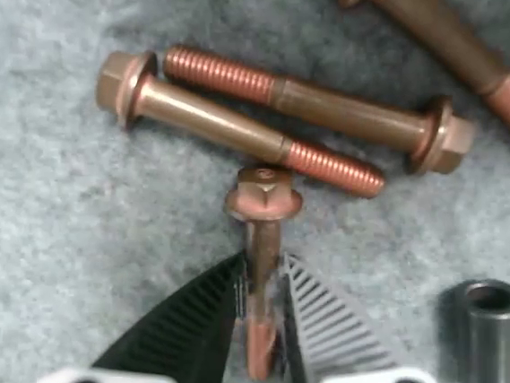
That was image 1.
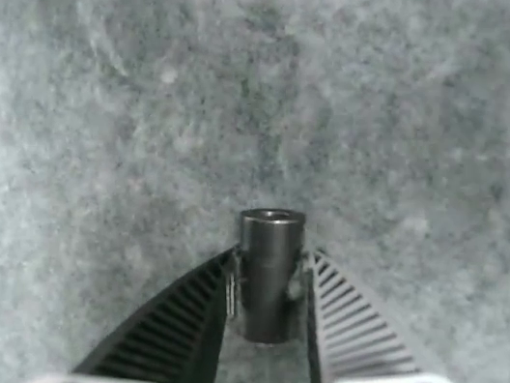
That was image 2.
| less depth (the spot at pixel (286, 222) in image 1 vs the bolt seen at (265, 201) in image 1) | The bolt seen at (265, 201) in image 1 |
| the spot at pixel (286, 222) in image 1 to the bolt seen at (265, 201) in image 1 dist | 2.2 centimeters |
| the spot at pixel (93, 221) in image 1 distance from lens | 12.5 centimeters |
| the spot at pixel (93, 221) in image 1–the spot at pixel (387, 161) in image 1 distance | 8.9 centimeters |
